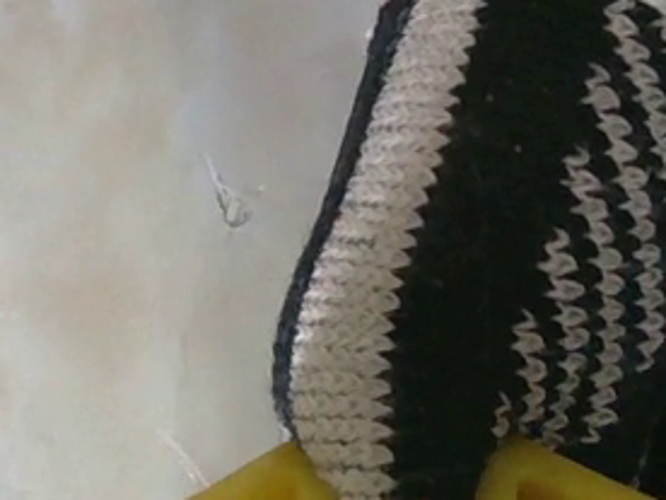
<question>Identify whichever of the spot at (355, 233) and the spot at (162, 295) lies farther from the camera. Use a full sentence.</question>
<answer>Measured from the camera, the farther of the spot at (355, 233) and the spot at (162, 295) is the spot at (162, 295).</answer>
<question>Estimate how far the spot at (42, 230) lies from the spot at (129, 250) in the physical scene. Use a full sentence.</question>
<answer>Going straight from the spot at (129, 250) to the spot at (42, 230) covers 0.5 inches.</answer>
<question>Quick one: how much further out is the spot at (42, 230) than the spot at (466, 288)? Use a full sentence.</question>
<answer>Subtracting the depth of the spot at (466, 288) from that of the spot at (42, 230) gives 1.8 inches.</answer>
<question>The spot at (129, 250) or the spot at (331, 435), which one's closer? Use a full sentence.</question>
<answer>Depth-wise, of the spot at (331, 435) and the spot at (129, 250), the nearer is the spot at (331, 435).</answer>
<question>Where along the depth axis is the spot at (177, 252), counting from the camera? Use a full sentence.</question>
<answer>The photo places the spot at (177, 252) at a depth of 4.9 inches.</answer>
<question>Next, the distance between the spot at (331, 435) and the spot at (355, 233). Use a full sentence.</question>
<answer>The actual distance between the spot at (331, 435) and the spot at (355, 233) is close to 0.7 inches.</answer>
